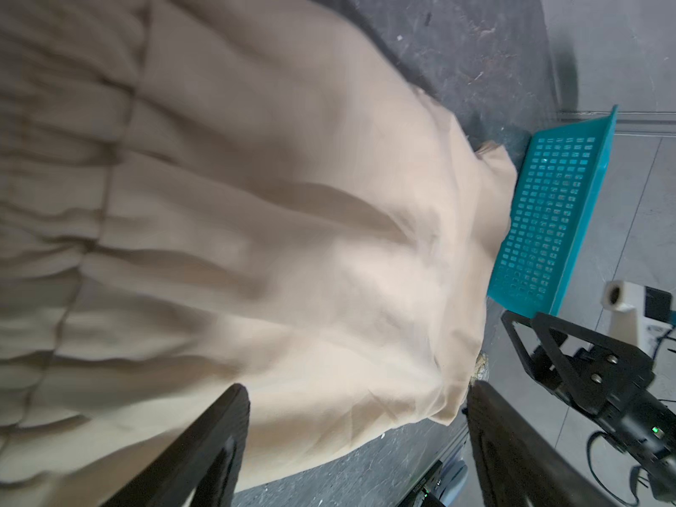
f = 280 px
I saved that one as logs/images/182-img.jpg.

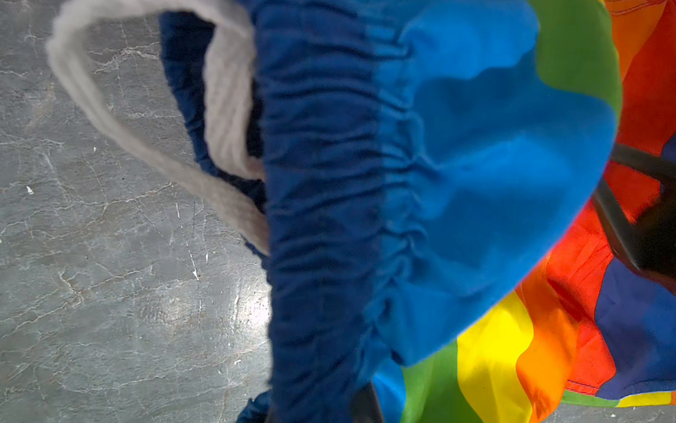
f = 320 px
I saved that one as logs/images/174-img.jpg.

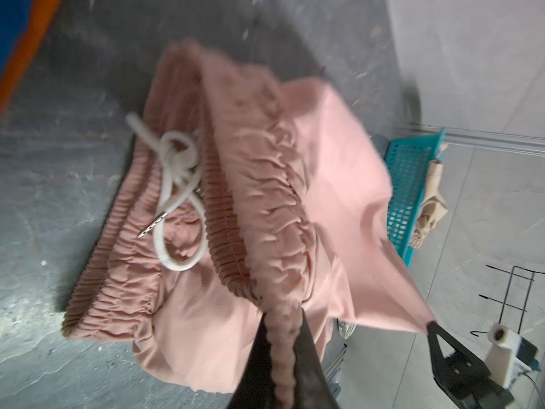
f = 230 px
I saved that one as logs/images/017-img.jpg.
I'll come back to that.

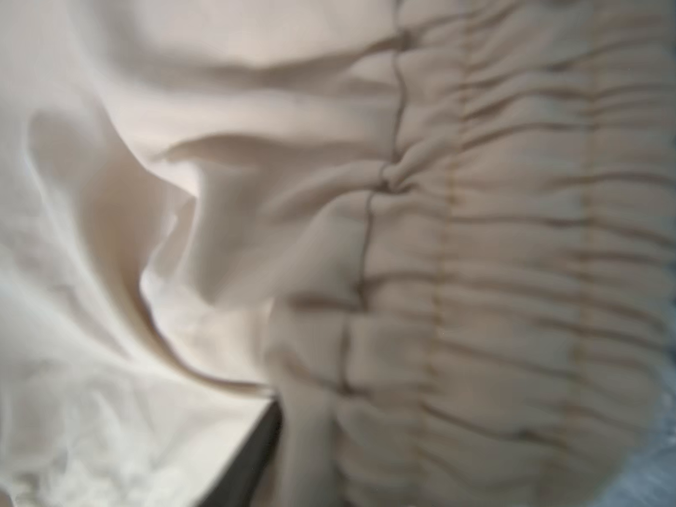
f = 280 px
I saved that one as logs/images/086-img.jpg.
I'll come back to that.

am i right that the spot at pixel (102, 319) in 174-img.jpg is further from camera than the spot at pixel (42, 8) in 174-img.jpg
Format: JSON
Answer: {"answer": true}
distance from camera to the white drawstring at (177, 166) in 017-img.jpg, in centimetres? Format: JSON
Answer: {"answer_cm": 12.8}
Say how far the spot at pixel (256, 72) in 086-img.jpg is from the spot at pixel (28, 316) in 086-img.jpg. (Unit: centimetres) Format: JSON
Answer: {"answer_cm": 16.1}
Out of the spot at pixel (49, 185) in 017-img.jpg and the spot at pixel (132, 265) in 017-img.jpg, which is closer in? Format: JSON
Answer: {"answer": "spot at pixel (49, 185) in 017-img.jpg"}
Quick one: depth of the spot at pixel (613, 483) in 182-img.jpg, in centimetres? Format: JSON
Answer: {"answer_cm": 55.6}
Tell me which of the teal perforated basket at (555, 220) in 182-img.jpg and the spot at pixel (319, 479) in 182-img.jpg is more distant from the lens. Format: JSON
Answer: {"answer": "teal perforated basket at (555, 220) in 182-img.jpg"}
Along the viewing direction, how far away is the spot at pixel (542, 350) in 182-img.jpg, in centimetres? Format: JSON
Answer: {"answer_cm": 33.4}
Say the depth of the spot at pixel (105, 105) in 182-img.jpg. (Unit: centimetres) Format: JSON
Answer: {"answer_cm": 9.7}
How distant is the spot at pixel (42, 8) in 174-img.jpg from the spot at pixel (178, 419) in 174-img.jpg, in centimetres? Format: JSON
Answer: {"answer_cm": 24.9}
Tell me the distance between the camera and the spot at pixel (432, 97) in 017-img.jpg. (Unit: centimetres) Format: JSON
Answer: {"answer_cm": 55.7}
